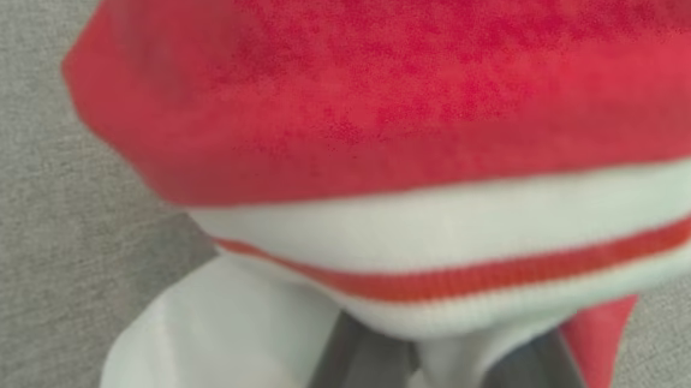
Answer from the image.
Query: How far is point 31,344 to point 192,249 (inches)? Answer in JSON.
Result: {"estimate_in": 1.5}
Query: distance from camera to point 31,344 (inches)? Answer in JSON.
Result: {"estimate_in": 5.5}
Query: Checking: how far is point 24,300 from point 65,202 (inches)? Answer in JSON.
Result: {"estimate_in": 1.0}
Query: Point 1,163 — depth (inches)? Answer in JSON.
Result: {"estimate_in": 6.4}
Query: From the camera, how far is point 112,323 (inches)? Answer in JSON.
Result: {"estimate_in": 5.7}
